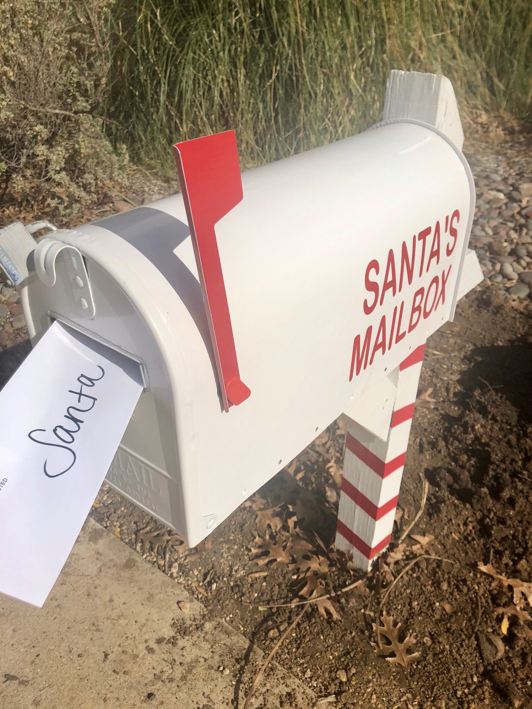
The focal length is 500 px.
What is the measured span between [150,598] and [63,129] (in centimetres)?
320

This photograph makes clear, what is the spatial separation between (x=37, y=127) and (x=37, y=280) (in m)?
2.97

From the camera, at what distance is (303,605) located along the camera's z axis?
199cm

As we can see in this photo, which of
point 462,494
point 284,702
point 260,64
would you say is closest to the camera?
point 284,702

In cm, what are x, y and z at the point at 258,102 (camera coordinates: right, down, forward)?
(-5, -182, 358)

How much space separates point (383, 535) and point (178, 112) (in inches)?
130

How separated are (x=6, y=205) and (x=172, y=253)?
3640 millimetres

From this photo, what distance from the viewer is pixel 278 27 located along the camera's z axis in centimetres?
338

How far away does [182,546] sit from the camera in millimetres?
2225

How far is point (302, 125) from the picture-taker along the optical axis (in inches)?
144

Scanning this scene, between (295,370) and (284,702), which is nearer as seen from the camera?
(295,370)

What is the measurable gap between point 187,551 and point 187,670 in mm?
499

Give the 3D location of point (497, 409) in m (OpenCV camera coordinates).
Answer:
(1.30, 0.31, 2.79)

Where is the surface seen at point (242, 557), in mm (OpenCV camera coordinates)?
(-101, 891, 2188)

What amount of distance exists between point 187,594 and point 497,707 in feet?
3.90

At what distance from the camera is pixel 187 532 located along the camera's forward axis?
2.61ft

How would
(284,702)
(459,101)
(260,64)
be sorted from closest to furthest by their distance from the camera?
(284,702)
(260,64)
(459,101)

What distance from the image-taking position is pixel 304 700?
172 centimetres

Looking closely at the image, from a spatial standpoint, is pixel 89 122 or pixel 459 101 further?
pixel 459 101

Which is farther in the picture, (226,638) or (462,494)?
(462,494)

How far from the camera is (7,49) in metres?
3.10

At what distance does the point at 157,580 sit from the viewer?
2.11m

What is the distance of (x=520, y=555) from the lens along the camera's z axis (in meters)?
2.15
